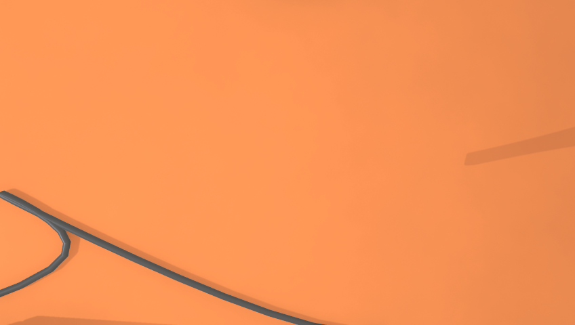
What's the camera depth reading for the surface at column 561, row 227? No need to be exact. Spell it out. Thirty-two centimetres.
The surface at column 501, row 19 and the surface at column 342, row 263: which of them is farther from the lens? The surface at column 501, row 19.
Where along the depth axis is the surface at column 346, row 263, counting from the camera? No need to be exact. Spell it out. Twenty-seven centimetres.
